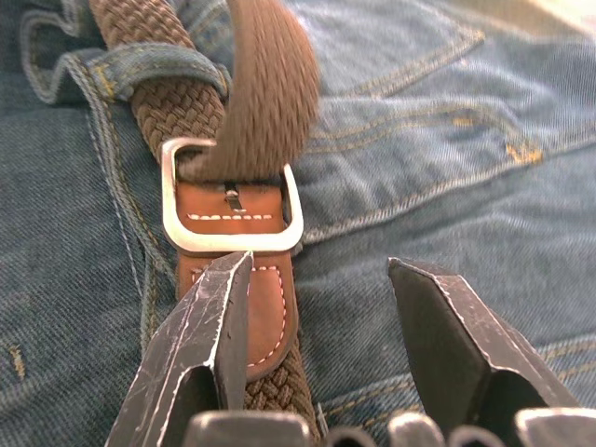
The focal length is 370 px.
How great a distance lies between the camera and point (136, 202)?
116mm

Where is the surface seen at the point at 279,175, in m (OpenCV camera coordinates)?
(-0.006, -0.016, 0.121)

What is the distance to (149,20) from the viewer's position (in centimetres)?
12.8

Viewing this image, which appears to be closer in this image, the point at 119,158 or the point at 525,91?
the point at 119,158

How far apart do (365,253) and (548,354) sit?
6.8 centimetres

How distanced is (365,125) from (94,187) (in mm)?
104

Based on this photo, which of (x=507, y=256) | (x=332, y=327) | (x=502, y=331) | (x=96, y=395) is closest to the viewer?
(x=502, y=331)

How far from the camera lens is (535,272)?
0.451 feet

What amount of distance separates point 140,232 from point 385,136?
100 millimetres

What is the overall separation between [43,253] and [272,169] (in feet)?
0.236

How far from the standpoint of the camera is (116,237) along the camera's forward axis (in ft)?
0.366

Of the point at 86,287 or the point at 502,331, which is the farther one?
the point at 86,287

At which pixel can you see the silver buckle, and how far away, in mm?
(231,200), 113 mm

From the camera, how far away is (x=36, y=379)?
0.090m

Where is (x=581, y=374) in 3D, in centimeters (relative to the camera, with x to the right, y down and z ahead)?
(9.1, 4.9, 11.8)

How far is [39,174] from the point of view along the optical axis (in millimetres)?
119

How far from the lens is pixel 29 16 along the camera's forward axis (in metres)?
0.129

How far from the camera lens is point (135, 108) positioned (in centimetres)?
11.8
